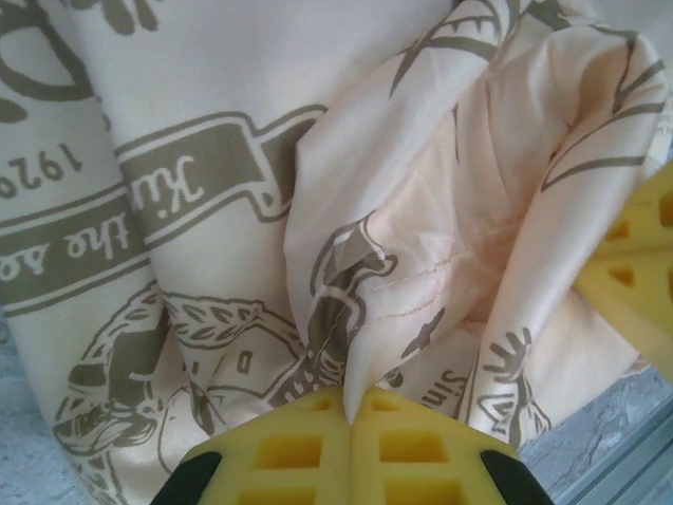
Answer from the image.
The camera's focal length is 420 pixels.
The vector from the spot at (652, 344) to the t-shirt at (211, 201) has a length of 10 cm.
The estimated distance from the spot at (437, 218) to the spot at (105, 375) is 9 cm.
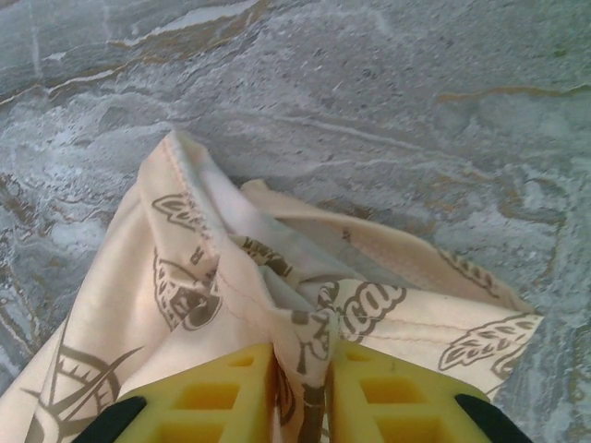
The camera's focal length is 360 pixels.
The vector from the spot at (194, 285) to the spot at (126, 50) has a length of 12 cm.
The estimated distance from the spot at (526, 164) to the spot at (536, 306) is 6 cm.
